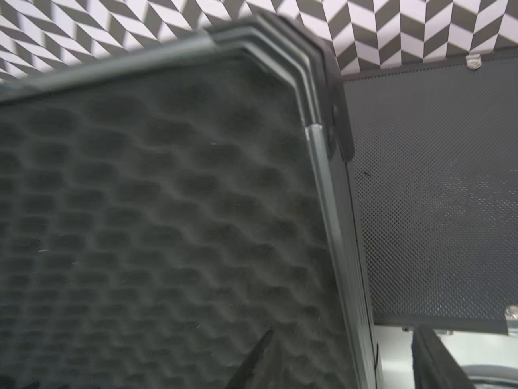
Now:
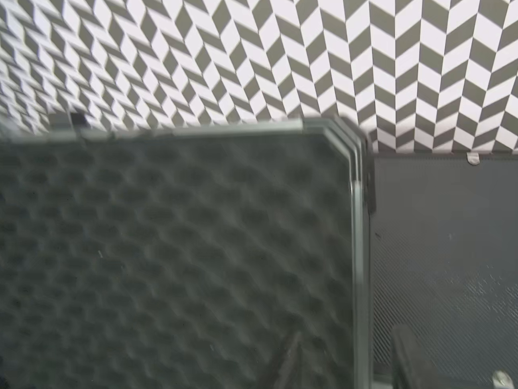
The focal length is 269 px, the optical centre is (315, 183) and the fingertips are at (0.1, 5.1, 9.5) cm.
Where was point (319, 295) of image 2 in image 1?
[299, 262]
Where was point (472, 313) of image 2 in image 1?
[479, 246]
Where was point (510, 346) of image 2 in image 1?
out of view
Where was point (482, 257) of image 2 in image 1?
[488, 181]
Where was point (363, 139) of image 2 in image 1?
[314, 53]
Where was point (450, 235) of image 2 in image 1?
[450, 159]
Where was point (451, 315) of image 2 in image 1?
[456, 251]
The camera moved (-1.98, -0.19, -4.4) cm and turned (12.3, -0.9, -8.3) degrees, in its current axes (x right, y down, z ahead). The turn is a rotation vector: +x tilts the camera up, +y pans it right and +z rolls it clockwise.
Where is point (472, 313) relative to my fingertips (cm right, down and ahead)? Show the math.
In image 1: (479, 246)
Lens distortion: small, but non-square pixels can throw off triangulation
Estimated depth ≈ 22.0 cm
Right of the camera ≈ 12.9 cm
Down from the camera ≈ 9.9 cm
Offset = (right, down, depth) - fingertips = (12.9, 9.9, 22.0) - (0.1, 5.1, 9.5) = (12.8, 4.8, 12.5) cm
Is that point where the fingertips would close? no
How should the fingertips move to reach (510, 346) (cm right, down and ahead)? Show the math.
In image 1: out of view, so can't triangulate
Estimated depth ≈ 20.5 cm
Right of the camera ≈ 14.9 cm
Down from the camera ≈ 11.6 cm
Offset = (right, down, depth) - fingertips = (14.9, 11.6, 20.5) - (0.1, 5.1, 9.5) = (14.8, 6.5, 11.0) cm
Is that point where the fingertips would close? no
